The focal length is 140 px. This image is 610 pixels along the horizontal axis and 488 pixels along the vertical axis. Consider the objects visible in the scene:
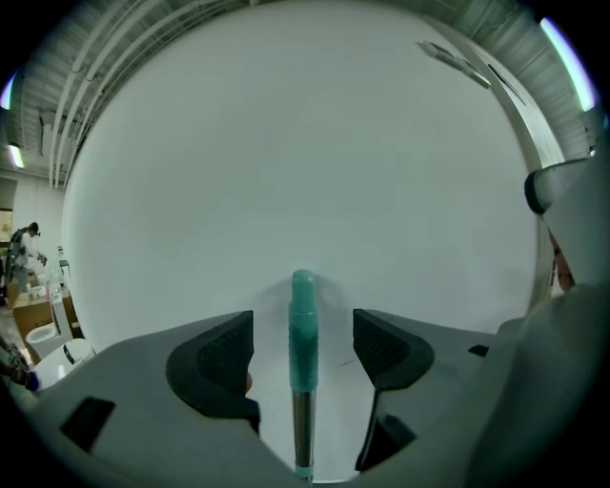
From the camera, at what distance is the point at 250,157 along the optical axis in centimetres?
13.1

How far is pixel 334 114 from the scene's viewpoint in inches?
4.84

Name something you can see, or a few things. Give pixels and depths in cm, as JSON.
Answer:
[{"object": "white wall", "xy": [306, 161], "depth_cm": 12.6}]

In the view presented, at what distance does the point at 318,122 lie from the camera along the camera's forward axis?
12.4cm

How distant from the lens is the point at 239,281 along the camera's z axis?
0.13 m

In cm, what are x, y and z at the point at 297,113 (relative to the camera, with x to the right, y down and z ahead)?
(-0.8, -14.2, 12.6)

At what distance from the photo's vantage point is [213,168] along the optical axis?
135 mm

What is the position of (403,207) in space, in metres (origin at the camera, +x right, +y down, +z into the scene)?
(0.093, -0.034, 0.120)

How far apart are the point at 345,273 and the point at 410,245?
69 mm

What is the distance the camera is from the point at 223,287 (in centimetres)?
13.4

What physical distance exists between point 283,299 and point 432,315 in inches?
6.34

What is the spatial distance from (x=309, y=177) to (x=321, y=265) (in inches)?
3.20

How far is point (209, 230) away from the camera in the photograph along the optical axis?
136 mm

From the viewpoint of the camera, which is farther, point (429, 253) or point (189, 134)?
point (189, 134)

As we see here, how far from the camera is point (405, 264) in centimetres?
12.0

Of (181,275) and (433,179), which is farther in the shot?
(181,275)

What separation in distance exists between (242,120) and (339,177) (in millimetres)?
136
